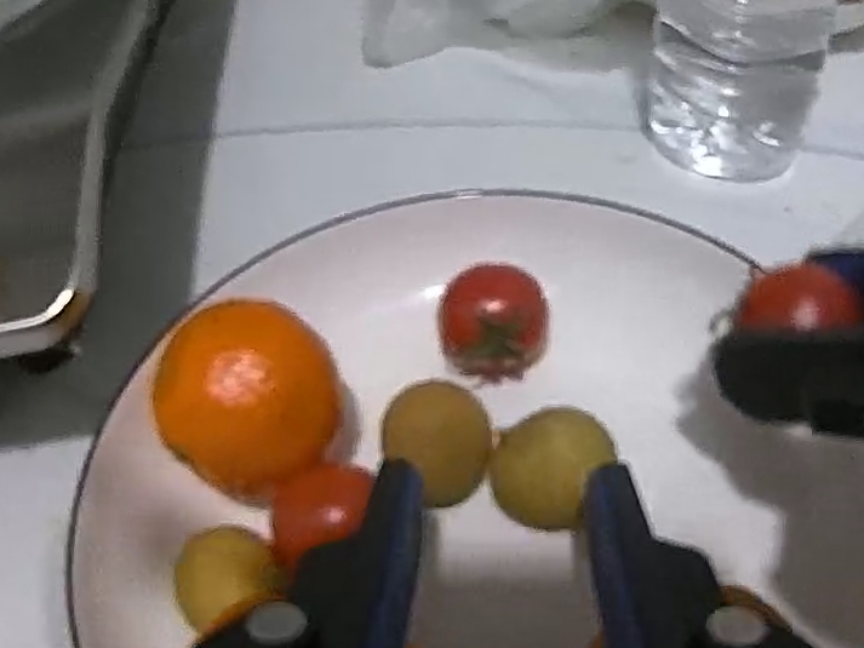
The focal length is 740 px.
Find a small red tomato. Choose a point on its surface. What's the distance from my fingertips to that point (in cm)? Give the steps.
Where the fingertips would meet: at (495, 494), depth: about 13.1 cm
Small red tomato: at (491, 320), depth: about 17.6 cm
Ahead = object depth - fingertip depth = 17.6 - 13.1 = 4.5 cm
Right of the fingertips: about -0.1 cm
Down from the fingertips: about -3.0 cm
Distance = sqrt(ahead^2 + right^2 + down^2) = sqrt(4.5^2 + (-0.1)^2 + (-3.0)^2) = 5.4 cm
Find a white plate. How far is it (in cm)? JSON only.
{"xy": [814, 522], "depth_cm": 15.1}
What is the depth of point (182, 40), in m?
0.36
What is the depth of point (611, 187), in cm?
25.7
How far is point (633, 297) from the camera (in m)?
0.19
